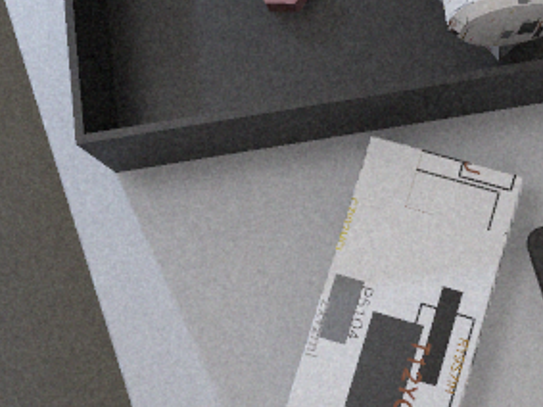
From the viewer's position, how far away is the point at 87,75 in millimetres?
737

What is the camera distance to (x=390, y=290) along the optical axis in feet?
2.33

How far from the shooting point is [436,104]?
72.0cm

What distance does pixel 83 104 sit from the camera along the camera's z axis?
2.364ft

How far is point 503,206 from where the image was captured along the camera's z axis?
70.8 centimetres

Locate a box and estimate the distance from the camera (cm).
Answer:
[407,294], 70.9 cm

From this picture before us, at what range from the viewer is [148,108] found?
0.79 meters

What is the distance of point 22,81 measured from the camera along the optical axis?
1.68 metres
